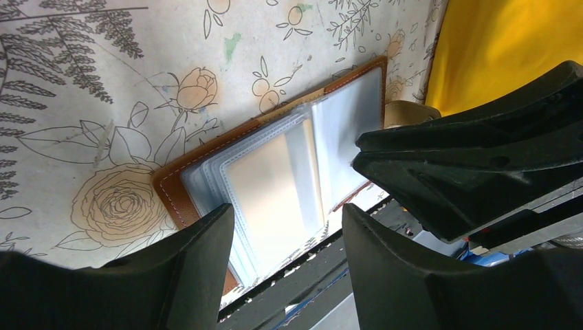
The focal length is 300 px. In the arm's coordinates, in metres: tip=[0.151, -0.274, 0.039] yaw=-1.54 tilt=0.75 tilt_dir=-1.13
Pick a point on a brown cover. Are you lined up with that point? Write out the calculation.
Brown cover: pixel (170, 189)
Where the gripper would land if lowered vertically: (259, 182)
Gap right in the picture ≈ -0.045 m
Gap up in the picture ≈ 0.015 m (as if seen from straight overhead; perspective puts the point's pixel below the landing spot)
Picture right, in the arm's axes = (cos(yaw), sin(yaw)) = (cos(-1.54), sin(-1.54)) = (0.031, -1.000)
Picture up, in the arm's axes = (-sin(yaw), cos(yaw)) = (1.000, 0.031)
Move = gap right × picture right + gap up × picture up = -0.045 × (0.031, -1.000) + 0.015 × (1.000, 0.031) = (0.014, 0.045) m
Goal = tip + move = (0.151, -0.274) + (0.014, 0.045) = (0.165, -0.229) m
Distance to move = √(0.014² + 0.045²) = 0.047 m
Lined up (within 0.02 m)? 0.047 ≥ 0.02, so no
